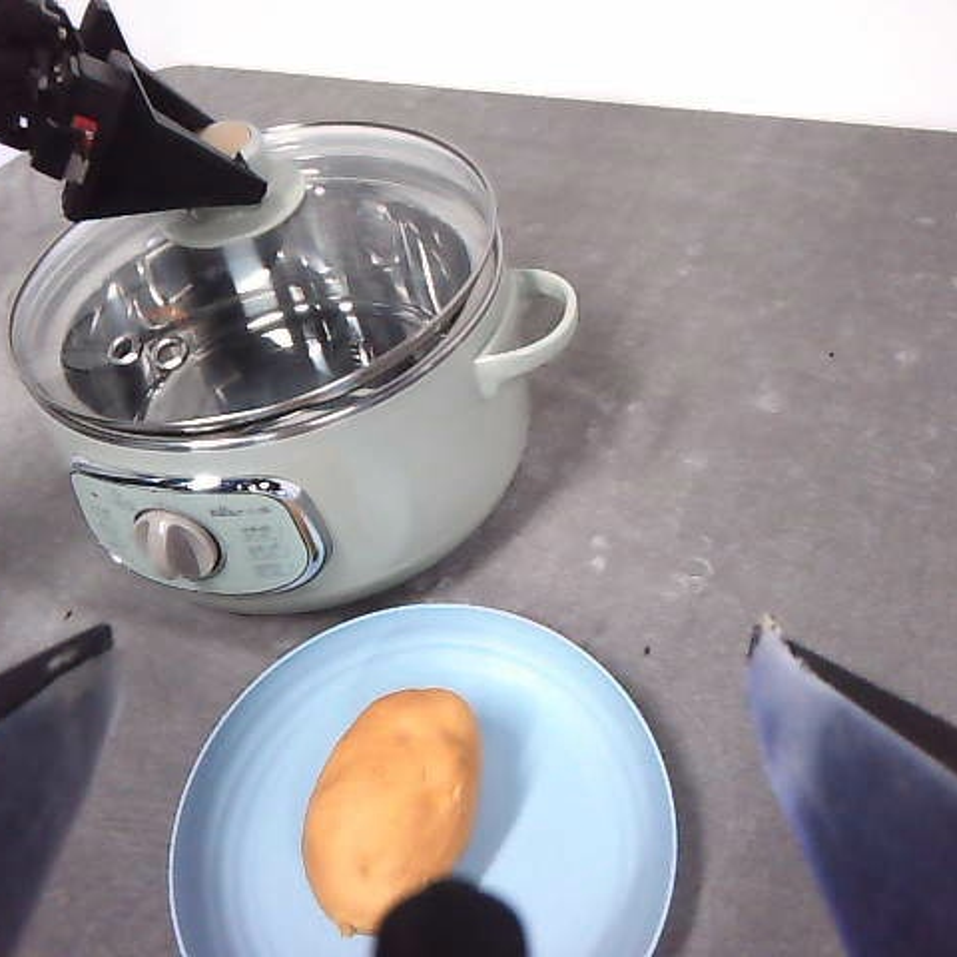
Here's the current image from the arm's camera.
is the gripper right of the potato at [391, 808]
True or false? True.
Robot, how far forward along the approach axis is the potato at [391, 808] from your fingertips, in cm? The potato at [391, 808] is 14.4 cm ahead.
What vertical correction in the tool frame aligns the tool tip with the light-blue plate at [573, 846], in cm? The gripper should go 19.6 cm down.
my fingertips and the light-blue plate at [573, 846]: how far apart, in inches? That's about 10.4 in.
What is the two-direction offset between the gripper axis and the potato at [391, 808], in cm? Move 1.6 cm left and 15.7 cm down.
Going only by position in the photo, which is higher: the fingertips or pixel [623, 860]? In the photo, the fingertips appear higher than pixel [623, 860].
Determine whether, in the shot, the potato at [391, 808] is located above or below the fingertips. In the shot, the potato at [391, 808] is below the fingertips.
